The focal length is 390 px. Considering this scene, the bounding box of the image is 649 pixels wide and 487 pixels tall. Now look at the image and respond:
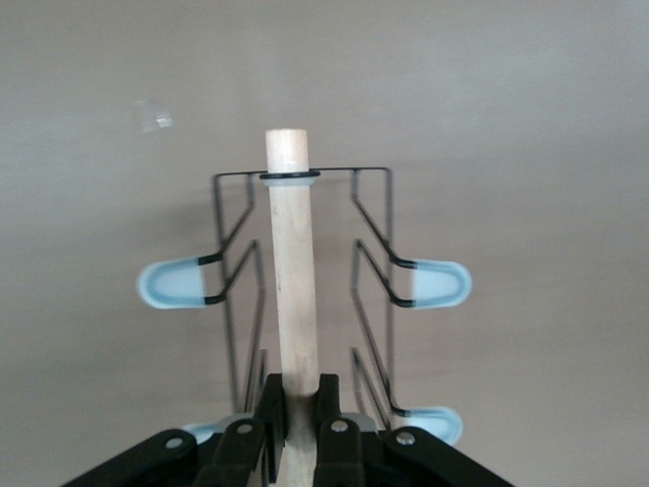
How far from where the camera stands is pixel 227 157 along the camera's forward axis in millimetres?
391

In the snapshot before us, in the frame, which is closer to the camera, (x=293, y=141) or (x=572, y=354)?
(x=293, y=141)

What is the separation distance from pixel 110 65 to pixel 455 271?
37.7cm

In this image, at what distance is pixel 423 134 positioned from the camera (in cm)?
39.2

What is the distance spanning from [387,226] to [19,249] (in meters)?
0.385

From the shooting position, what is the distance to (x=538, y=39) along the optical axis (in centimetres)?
37.5

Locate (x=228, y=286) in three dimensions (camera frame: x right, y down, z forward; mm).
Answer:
(-105, 41, 418)

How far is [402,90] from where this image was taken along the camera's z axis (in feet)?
1.253

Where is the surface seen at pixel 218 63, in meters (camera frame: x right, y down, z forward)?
(-0.103, -0.175, 0.370)

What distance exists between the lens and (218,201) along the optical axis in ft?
1.317

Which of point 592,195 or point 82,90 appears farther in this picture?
point 592,195

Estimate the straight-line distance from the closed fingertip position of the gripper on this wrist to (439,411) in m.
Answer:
0.062

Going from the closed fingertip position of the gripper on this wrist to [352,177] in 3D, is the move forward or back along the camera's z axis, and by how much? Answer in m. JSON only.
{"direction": "forward", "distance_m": 0.236}

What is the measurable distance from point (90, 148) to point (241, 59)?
173mm

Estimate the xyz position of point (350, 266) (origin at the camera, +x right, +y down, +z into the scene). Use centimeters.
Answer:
(2.4, 2.0, 42.2)

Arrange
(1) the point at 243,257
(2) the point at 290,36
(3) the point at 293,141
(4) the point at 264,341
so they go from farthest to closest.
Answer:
(4) the point at 264,341
(1) the point at 243,257
(2) the point at 290,36
(3) the point at 293,141

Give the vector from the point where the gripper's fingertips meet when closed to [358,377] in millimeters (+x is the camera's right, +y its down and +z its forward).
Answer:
(46, 88, 290)

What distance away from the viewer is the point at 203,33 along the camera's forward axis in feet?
1.195

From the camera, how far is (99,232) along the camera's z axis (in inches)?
15.94

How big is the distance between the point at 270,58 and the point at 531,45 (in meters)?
0.252

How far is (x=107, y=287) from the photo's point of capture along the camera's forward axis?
41.9cm

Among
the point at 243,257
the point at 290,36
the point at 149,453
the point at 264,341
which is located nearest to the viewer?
the point at 149,453

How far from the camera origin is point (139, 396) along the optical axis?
451mm

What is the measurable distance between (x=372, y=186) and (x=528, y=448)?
384 mm

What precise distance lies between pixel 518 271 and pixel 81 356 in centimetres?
49.5

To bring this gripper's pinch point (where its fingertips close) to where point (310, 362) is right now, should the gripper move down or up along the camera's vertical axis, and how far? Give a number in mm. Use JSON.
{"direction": "up", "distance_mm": 21}

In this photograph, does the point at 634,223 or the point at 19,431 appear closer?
the point at 634,223
